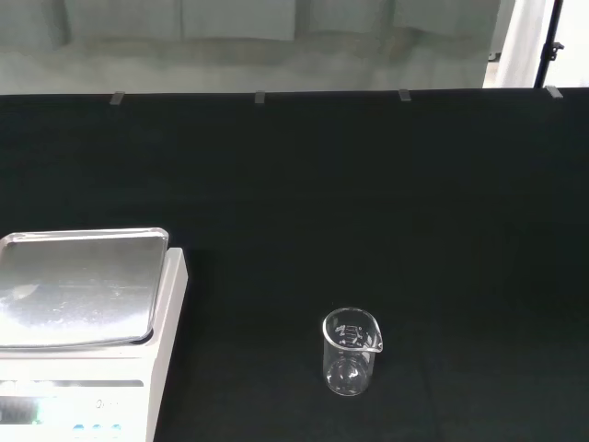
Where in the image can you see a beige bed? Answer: No beige bed in view, so I can't say.
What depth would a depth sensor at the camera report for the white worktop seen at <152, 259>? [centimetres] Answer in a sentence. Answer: I can't see the white worktop here.
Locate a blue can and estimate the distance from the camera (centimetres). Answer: The camera can't see the blue can from here.
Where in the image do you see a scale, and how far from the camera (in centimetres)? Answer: <87, 322>, 54.1 cm
